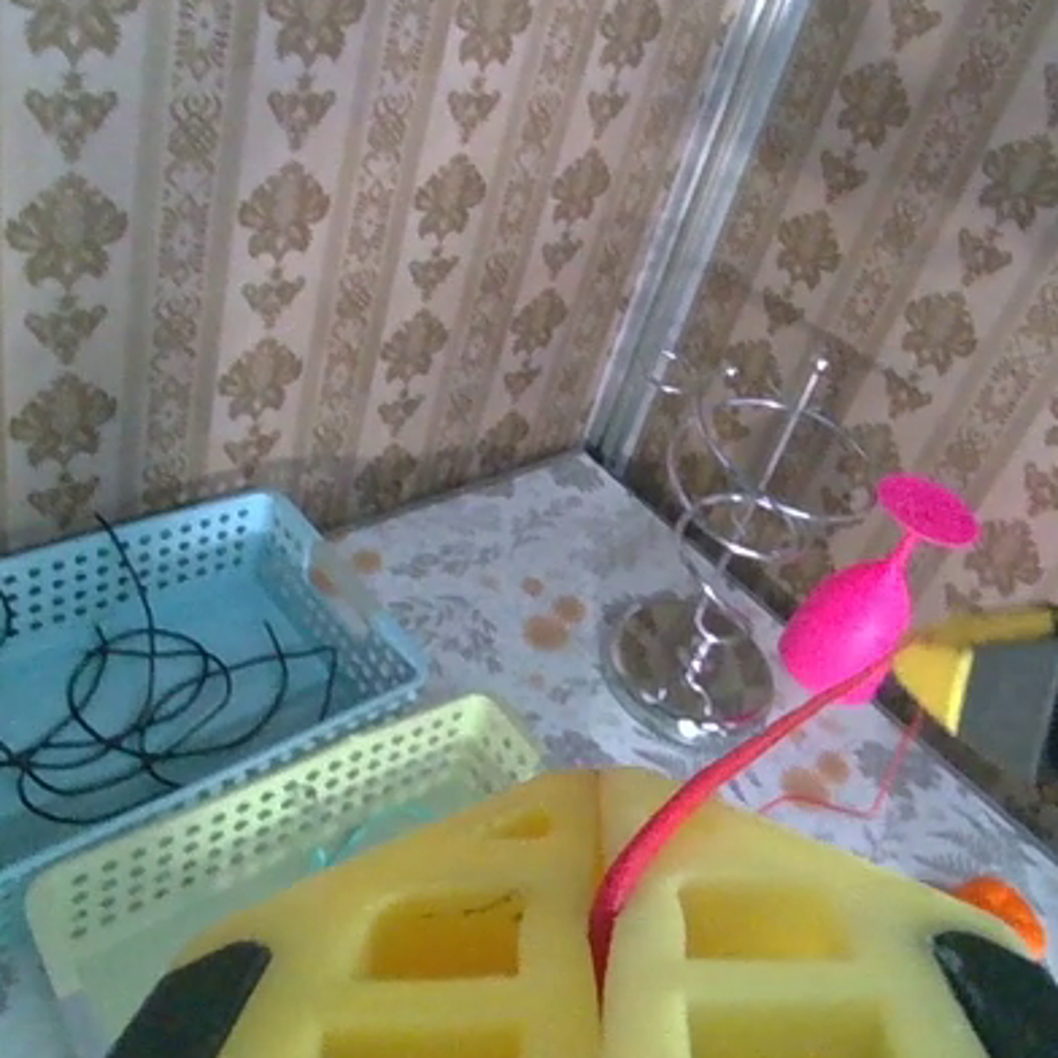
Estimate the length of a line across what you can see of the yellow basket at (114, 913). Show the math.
Real size ≈ 28.6 cm
Edge pixels: (48, 982), (481, 696)
Size in the image = √((481 − 48)² + (982 − 696)²) = 519 px
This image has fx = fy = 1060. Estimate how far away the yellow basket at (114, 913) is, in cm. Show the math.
Distance from the camera = focal length × real size ÷ size in the image = 1060 × 28.6 ÷ 519 = 58.4 cm
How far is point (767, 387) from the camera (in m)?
0.997
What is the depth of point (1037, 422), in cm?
82.6
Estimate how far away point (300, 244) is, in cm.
71.9
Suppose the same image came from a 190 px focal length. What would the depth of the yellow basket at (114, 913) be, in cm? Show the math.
Distance from the camera = focal length × real size ÷ size in the image = 190 × 28.6 ÷ 519 = 10.5 cm
